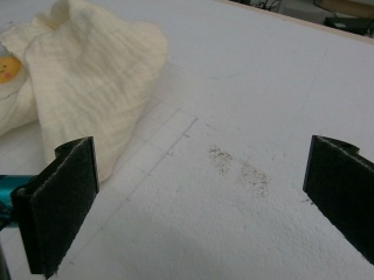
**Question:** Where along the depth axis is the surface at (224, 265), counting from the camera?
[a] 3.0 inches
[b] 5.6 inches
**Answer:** b

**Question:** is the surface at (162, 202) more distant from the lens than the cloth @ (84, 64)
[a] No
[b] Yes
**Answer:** a

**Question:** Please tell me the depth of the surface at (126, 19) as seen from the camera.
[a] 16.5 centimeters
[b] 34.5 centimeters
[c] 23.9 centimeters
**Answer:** b

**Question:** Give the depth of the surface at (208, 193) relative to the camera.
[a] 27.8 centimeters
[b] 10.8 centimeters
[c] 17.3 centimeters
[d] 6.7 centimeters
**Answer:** c

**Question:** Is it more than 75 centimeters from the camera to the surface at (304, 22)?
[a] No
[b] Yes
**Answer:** a

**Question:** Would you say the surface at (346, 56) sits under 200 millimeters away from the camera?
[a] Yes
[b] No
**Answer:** b

